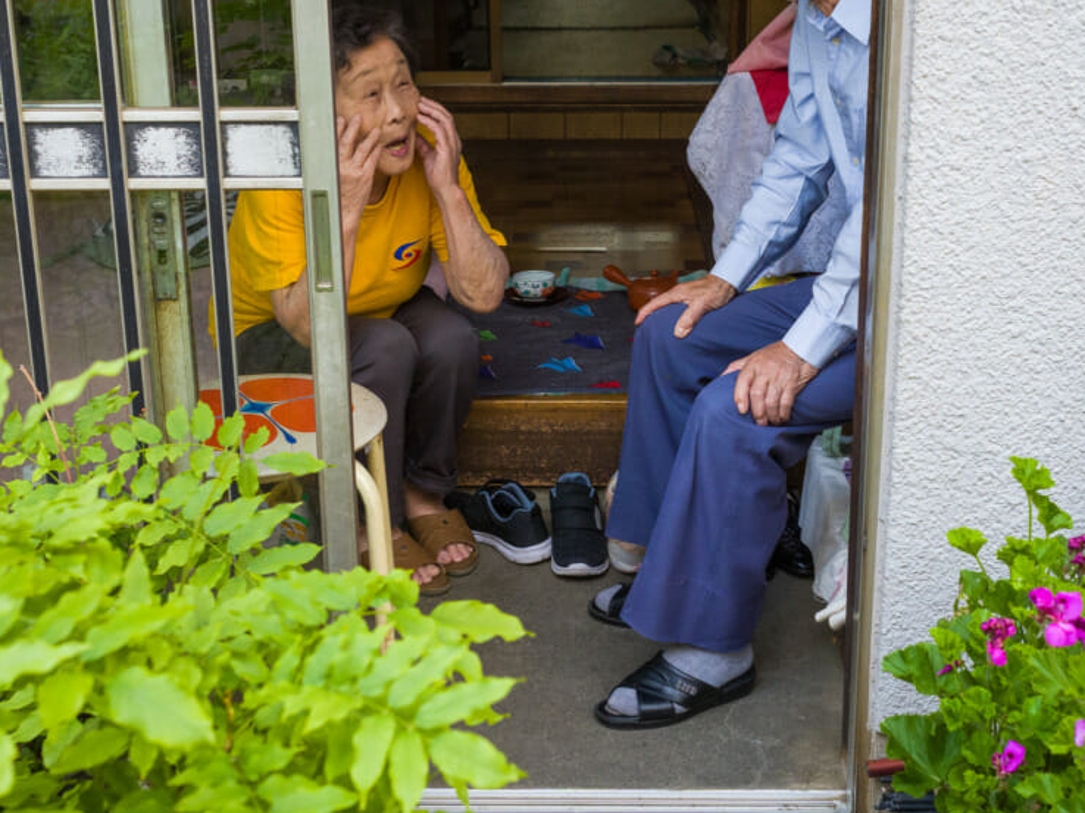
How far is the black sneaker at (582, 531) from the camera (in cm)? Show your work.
Edge pixels: (578, 471), (580, 578)
True size parallel to the image plane ≈ 20.8 cm
Apparent size = √((580 − 578)² + (578 − 471)²) = 107 px
Focal length ≈ 1340 px
Depth = focal length × true size / apparent size = 1340 × 20.8 / 107 = 260.5 cm
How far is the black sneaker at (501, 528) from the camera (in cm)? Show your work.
Edge pixels: (486, 484), (540, 562)
True size parallel to the image plane ≈ 19.2 cm
Apparent size = √((540 − 486)² + (562 − 484)²) = 95 px
Depth = focal length × true size / apparent size = 1340 × 19.2 / 95 = 270.8 cm
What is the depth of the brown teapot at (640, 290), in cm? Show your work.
Edge pixels: (602, 274), (677, 281)
True size parallel to the image plane ≈ 19.5 cm
Apparent size = √((677 − 602)² + (281 − 274)²) = 75 px
Depth = focal length × true size / apparent size = 1340 × 19.5 / 75 = 348.4 cm
